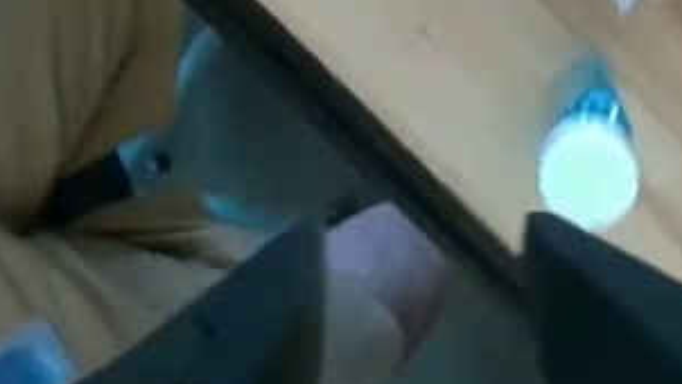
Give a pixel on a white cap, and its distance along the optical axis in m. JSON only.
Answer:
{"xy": [588, 156], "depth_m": 0.187}

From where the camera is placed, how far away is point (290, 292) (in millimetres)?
80

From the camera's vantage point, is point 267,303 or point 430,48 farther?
point 430,48

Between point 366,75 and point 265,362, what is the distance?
0.215m

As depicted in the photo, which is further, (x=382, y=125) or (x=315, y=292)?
(x=382, y=125)

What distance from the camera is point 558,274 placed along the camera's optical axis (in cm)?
9.4

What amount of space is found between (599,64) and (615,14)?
0.70 inches

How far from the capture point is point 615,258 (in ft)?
0.298

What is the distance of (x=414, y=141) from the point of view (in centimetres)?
27.8

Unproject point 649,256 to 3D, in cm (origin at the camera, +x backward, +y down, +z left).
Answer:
(-27.1, 2.4, -11.4)

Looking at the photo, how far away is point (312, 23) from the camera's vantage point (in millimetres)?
272

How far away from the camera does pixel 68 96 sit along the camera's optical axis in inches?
21.61

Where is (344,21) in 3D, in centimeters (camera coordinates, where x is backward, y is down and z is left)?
(-26.8, -6.3, -0.2)

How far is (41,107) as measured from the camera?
1.754 ft

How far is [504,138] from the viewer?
269 mm

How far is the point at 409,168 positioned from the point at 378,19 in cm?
5.8

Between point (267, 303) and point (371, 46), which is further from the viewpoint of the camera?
point (371, 46)
